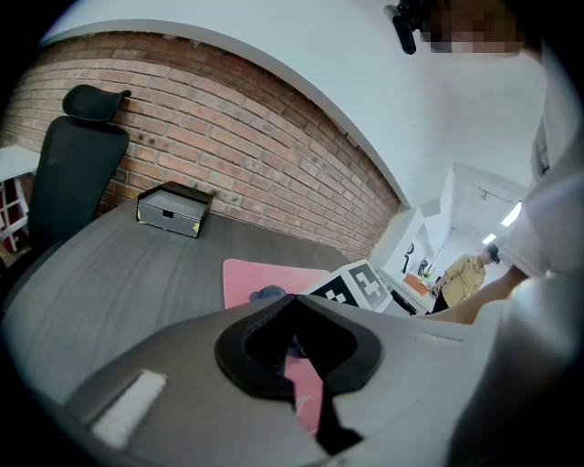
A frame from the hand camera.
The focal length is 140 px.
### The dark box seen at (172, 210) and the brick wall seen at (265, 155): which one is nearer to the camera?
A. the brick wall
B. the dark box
B. the dark box

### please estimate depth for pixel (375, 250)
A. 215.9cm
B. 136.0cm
B. 136.0cm

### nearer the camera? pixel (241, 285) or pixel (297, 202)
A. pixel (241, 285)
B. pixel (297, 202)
A. pixel (241, 285)

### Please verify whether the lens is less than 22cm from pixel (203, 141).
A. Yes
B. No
B. No

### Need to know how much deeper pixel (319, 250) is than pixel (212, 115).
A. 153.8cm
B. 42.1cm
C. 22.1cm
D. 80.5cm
B. 42.1cm

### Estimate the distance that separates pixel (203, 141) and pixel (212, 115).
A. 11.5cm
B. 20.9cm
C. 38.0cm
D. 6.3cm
A. 11.5cm

